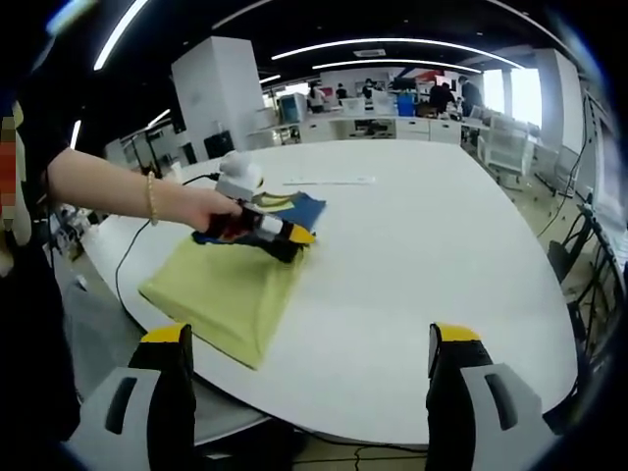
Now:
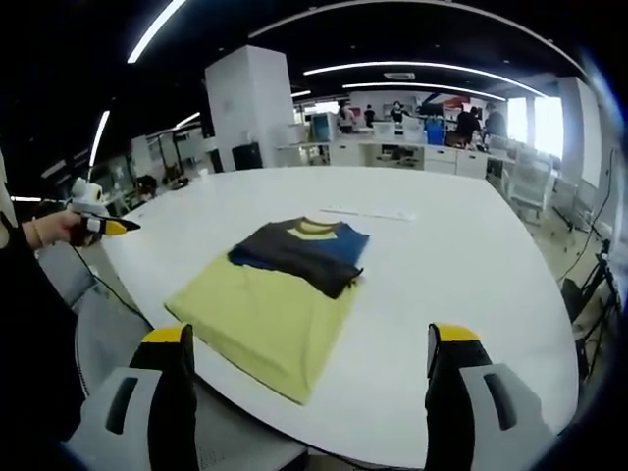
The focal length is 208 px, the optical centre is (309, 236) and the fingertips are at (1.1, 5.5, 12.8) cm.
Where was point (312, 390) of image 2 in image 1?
[264, 354]
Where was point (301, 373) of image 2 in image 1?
[253, 337]
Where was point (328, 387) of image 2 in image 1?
[281, 351]
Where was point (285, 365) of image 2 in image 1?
[238, 331]
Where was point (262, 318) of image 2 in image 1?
[220, 289]
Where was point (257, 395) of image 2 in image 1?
[215, 362]
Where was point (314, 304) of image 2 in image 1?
[267, 271]
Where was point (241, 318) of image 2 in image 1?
[202, 291]
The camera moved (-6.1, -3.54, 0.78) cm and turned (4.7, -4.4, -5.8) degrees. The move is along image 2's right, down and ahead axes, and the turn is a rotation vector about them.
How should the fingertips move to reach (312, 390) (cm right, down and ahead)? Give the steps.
Same point in image 1: (264, 354)
Lens distortion: too large to triangulate
Depth ≈ 21.7 cm
Right of the camera ≈ 0.4 cm
Down from the camera ≈ 20.1 cm
From the fingertips = (right, down, depth) - fingertips = (0.4, 20.1, 21.7) - (1.1, 5.5, 12.8) = (-0.7, 14.6, 8.9) cm
If I closed now, would that point be between the fingertips? no
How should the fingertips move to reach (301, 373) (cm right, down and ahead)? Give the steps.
Same point in image 1: (253, 337)
Lens distortion: too large to triangulate
Depth ≈ 23.9 cm
Right of the camera ≈ -1.1 cm
Down from the camera ≈ 18.7 cm
From the fingertips = (right, down, depth) - fingertips = (-1.1, 18.7, 23.9) - (1.1, 5.5, 12.8) = (-2.2, 13.2, 11.1) cm
If I closed now, would that point be between the fingertips? no
